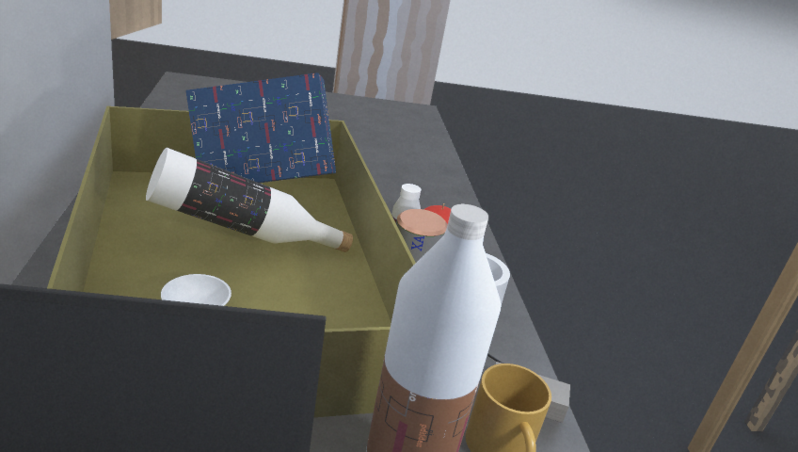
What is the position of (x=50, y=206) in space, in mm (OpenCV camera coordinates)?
(-697, -39, 1291)

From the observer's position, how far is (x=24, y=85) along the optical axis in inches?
44.07

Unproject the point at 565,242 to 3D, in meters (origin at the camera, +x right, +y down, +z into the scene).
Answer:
(0.827, 0.082, 3.214)

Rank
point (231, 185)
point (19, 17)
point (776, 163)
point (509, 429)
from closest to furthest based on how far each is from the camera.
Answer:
point (509, 429), point (231, 185), point (19, 17), point (776, 163)

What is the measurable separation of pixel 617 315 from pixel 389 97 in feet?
4.322

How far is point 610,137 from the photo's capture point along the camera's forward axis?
15.817ft

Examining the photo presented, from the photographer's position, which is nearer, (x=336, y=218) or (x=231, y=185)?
(x=231, y=185)

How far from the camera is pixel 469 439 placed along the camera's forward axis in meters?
0.708

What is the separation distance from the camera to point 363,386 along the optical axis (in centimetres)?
70.6

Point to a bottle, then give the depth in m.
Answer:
(236, 202), 0.885 m

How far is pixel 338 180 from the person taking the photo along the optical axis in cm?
120.6

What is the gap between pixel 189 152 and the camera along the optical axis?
1.138 m

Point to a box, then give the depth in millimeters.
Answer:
(264, 128), 984 millimeters

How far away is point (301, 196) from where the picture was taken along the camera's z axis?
115.4 cm

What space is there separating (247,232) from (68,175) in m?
0.681

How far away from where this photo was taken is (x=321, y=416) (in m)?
0.712

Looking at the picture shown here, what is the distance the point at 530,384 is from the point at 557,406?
0.069m

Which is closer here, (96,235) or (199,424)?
(199,424)

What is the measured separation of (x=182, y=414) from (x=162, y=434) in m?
0.024
